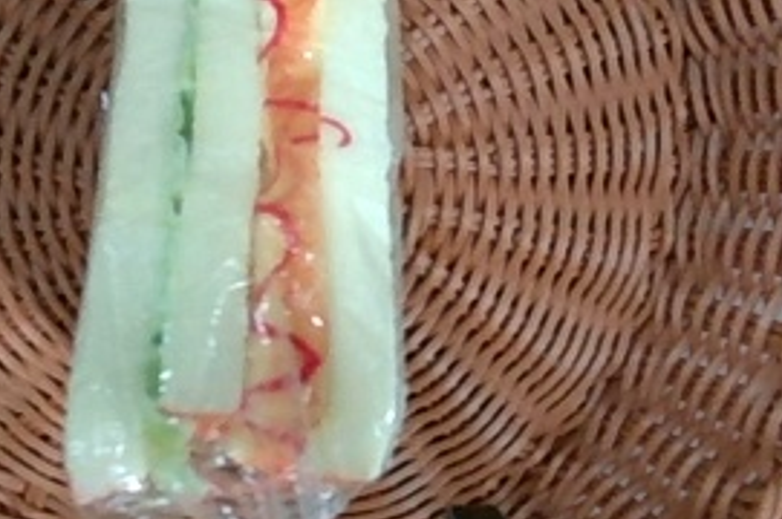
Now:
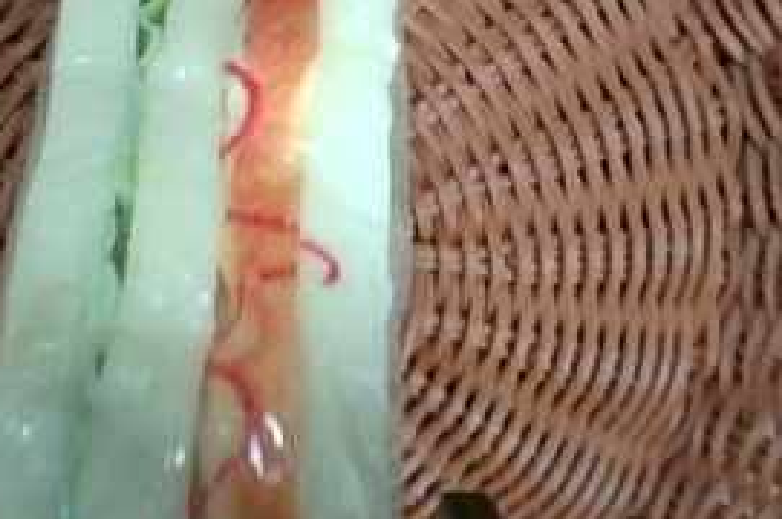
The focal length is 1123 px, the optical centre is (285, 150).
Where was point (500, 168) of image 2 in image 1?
[482, 82]
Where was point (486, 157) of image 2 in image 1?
[470, 73]
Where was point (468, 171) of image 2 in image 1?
[456, 86]
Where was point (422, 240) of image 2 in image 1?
[421, 143]
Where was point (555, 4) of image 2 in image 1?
out of view
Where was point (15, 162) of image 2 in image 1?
[91, 90]
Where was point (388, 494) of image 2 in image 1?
[391, 287]
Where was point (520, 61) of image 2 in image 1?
out of view
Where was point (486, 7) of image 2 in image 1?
out of view
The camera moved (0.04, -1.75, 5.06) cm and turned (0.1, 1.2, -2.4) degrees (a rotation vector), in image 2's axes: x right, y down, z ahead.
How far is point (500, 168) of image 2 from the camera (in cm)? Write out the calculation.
In image 1: (482, 82)
Lens distortion: small
Corrected for the turn = (482, 82) rotated by (-0.1, -1.2, 2.4) degrees = (460, 92)
Parallax in y = 92 - 168 = -76 px
Pixels from centre = 92 - 150 = -58 px
Depth = (focal length · move down - pixels from centre · move ahead) / parallax = (1123 · (-1.75) - (-58) · 5.06) / (-76) = (-1965.25 - (-293.48)) / (-76) = -1671.77 / (-76) = 22.0 cm
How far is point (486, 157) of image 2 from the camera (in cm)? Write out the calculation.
In image 1: (470, 73)
Lens distortion: small
Corrected for the turn = (470, 73) rotated by (-0.1, -1.2, 2.4) degrees = (449, 83)
Parallax in y = 83 - 157 = -74 px
Pixels from centre = 83 - 150 = -67 px
Depth = (focal length · move down - pixels from centre · move ahead) / parallax = (1123 · (-1.75) - (-67) · 5.06) / (-74) = (-1965.25 - (-339.02)) / (-74) = -1626.23 / (-74) = 22.0 cm
